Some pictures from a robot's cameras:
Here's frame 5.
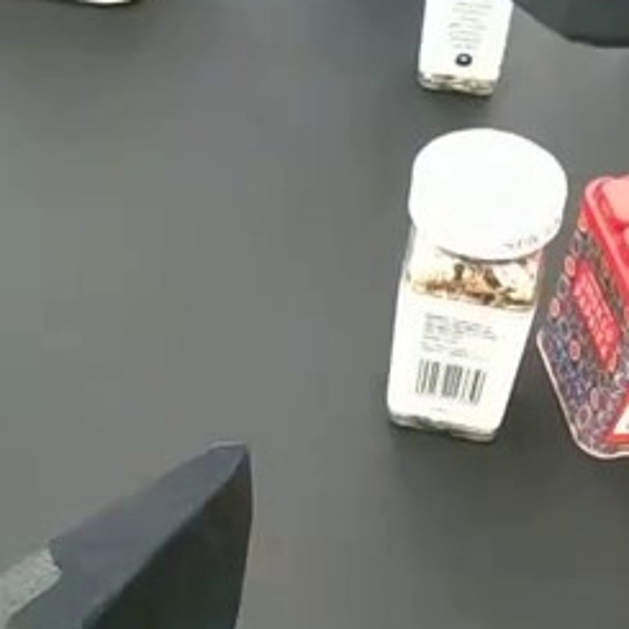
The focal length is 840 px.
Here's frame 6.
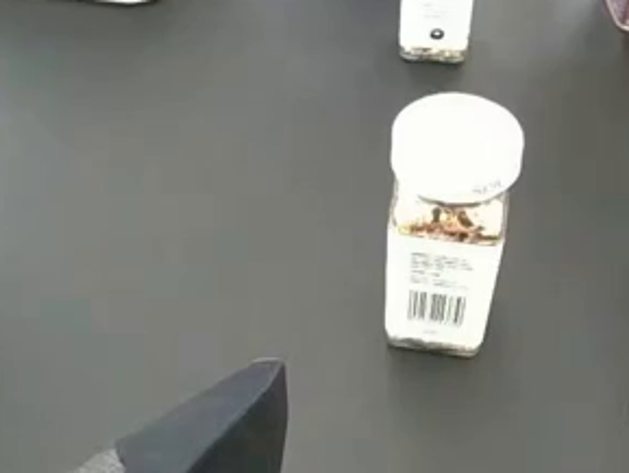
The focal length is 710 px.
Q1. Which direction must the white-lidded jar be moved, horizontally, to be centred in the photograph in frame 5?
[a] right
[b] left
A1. b

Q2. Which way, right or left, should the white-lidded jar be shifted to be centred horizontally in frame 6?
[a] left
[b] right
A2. a

